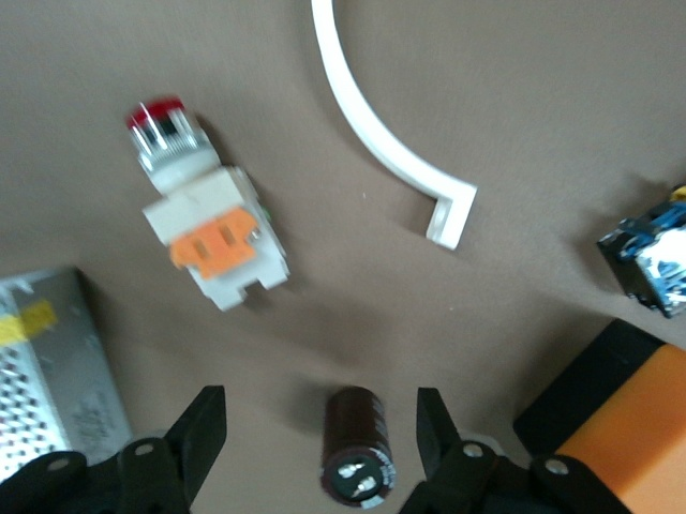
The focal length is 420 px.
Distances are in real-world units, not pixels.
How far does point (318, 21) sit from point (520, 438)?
0.665 feet

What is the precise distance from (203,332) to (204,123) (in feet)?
0.311

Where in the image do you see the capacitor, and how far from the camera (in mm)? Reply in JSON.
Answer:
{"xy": [354, 446], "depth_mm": 165}

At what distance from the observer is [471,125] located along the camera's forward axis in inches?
6.97

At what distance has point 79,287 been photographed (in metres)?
0.190

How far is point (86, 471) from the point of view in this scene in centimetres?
10.6

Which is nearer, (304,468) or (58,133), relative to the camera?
(58,133)

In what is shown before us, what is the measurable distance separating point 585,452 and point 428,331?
0.078 meters

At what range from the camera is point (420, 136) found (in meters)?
0.178

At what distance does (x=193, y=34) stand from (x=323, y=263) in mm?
110

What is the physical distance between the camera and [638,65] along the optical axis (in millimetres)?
172

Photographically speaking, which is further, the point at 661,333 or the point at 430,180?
the point at 661,333

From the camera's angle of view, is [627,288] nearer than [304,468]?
Yes

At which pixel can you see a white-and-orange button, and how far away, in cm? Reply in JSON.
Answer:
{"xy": [206, 220], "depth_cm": 15.5}

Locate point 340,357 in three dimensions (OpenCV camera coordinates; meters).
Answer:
(-0.003, 0.046, 0.199)

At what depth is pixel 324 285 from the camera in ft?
0.628

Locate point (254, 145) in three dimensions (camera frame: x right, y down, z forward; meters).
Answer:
(-0.039, -0.050, 0.178)

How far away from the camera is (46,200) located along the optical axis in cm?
18.3

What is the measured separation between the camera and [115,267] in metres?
0.189
